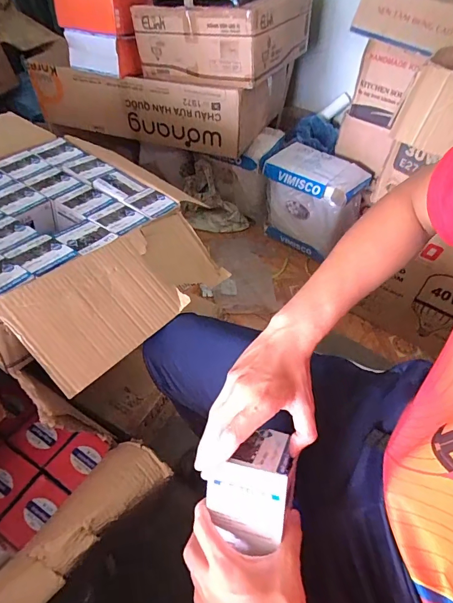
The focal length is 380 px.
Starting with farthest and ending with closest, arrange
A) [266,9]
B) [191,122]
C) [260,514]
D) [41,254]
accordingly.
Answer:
[191,122] > [266,9] > [41,254] > [260,514]

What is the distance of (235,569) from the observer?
351 millimetres

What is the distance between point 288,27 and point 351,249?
1.352 m

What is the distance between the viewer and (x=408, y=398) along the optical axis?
0.479 metres

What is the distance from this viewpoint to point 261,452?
40.5cm

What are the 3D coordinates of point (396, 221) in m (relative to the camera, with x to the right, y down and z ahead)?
(0.196, -0.093, 0.441)

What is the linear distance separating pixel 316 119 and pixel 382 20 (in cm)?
68.5

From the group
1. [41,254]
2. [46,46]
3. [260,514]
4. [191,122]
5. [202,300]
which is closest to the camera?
[260,514]

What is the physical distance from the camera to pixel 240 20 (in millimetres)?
1186

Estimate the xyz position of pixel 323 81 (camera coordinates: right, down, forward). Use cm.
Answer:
(58.2, -132.3, 229.5)

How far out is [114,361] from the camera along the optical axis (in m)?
0.574

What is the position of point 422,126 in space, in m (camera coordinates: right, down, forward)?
(0.472, -0.423, 0.921)

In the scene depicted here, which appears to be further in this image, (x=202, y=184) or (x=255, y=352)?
(x=202, y=184)

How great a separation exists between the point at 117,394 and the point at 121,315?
0.385m

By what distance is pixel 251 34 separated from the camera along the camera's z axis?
120.9 centimetres

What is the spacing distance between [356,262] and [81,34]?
1.450 meters

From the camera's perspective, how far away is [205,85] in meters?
1.358

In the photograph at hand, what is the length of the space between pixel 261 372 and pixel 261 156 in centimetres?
136.8

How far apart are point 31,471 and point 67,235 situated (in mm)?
539

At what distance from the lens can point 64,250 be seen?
0.644 metres

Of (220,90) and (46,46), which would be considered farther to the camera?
(46,46)

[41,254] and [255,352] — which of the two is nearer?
[255,352]

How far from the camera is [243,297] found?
1.424 metres
